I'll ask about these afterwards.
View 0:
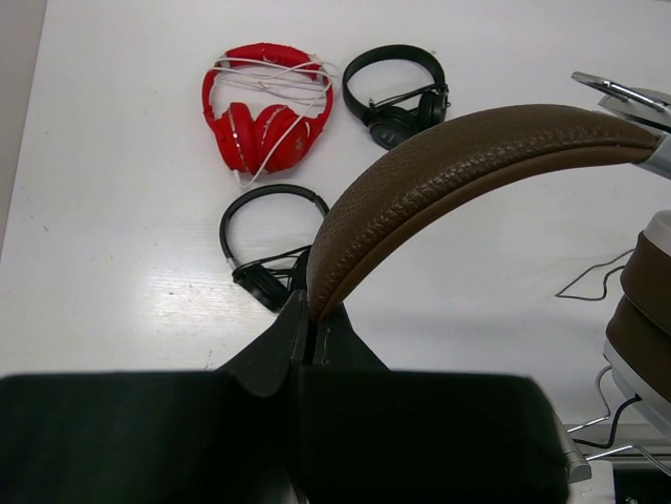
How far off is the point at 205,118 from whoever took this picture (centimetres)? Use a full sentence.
The z-distance from the camera to the point at 205,118 is 53.3 cm.

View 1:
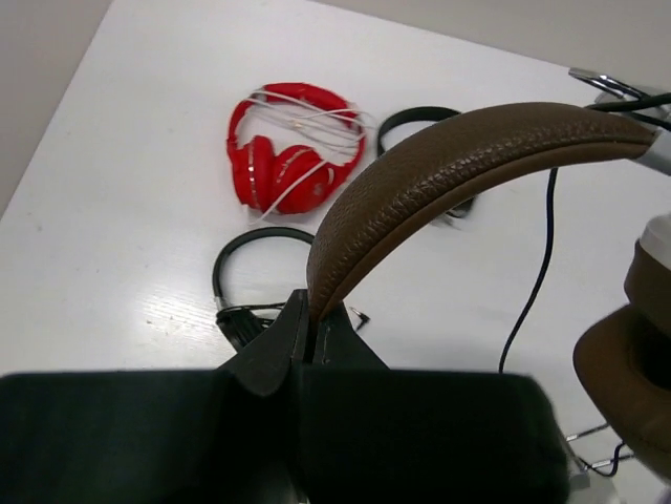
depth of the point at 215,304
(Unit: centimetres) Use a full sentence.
Relative to the camera, the point at 215,304 sits at a depth of 49.5 cm.

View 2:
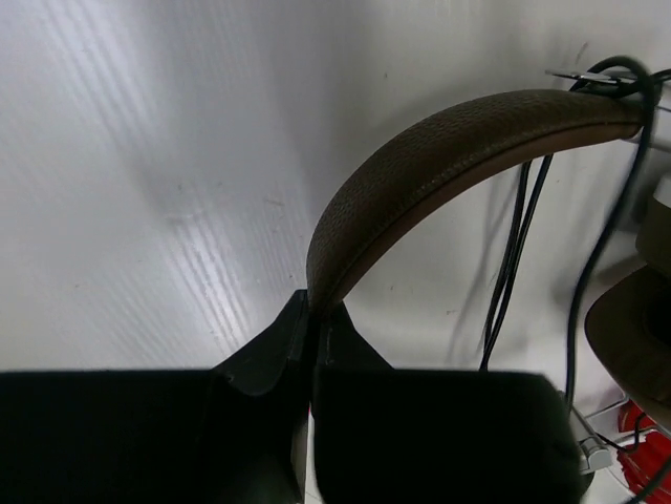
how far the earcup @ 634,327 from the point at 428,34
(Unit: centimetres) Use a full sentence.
In the real scene, the earcup @ 634,327 and the point at 428,34 are separated by 14.3 cm, point to point.

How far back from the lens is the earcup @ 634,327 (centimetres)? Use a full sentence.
The earcup @ 634,327 is at a depth of 16.8 cm.

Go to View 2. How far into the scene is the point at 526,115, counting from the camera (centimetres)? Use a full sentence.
From where the picture was taken, the point at 526,115 is about 9.7 cm away.

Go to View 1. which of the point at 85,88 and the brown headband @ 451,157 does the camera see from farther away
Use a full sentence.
Between the point at 85,88 and the brown headband @ 451,157, the object deeper in the scene is the point at 85,88.

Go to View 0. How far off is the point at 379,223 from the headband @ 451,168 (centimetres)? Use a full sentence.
A string stretched from the headband @ 451,168 to the point at 379,223 would measure 2.1 cm.

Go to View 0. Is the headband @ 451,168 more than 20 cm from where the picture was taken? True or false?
false

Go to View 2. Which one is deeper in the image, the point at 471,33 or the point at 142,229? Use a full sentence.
Of the point at 142,229 and the point at 471,33, the camera is farther from the point at 142,229.

